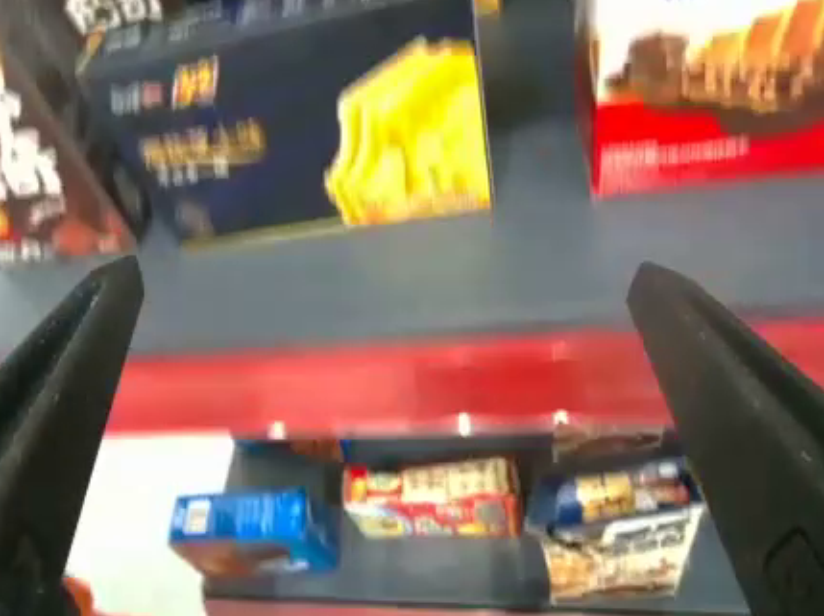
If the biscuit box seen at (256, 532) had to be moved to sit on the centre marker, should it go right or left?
right
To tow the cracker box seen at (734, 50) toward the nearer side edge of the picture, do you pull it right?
yes
